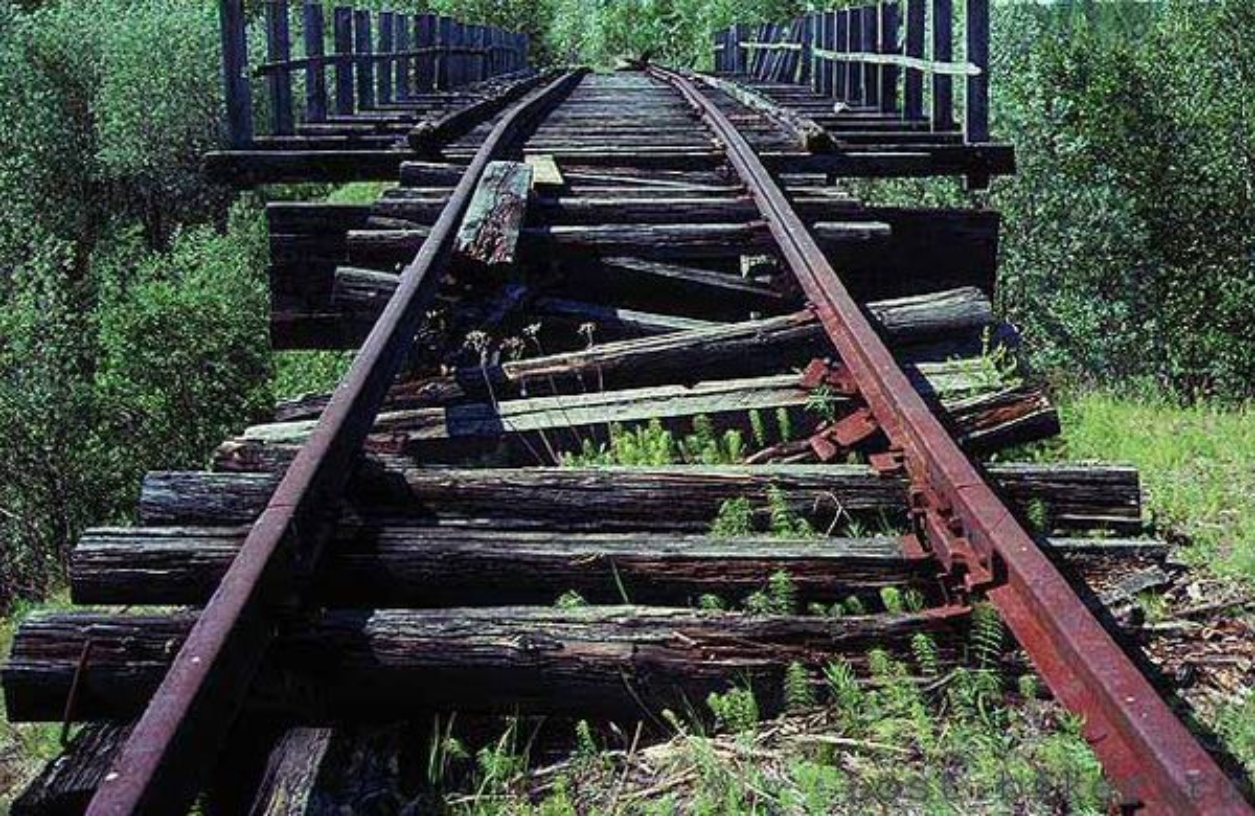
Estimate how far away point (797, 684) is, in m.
2.418
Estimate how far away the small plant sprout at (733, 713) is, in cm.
238.1
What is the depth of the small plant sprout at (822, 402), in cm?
375.8
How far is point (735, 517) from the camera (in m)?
2.984
